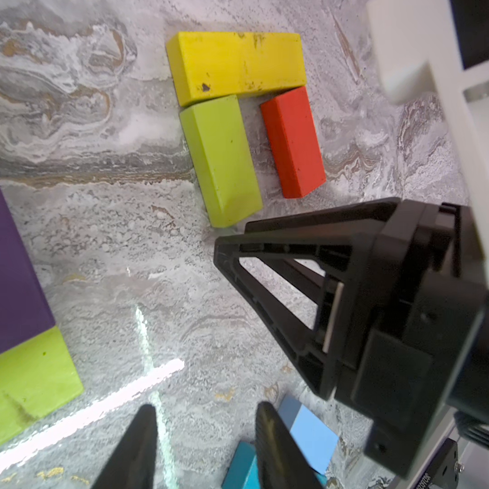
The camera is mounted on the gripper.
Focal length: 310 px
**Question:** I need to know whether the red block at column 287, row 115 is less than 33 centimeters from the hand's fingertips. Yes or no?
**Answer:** yes

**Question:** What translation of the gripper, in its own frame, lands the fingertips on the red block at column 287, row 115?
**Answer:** right: 4.9 centimeters, up: 7.0 centimeters, forward: 13.6 centimeters

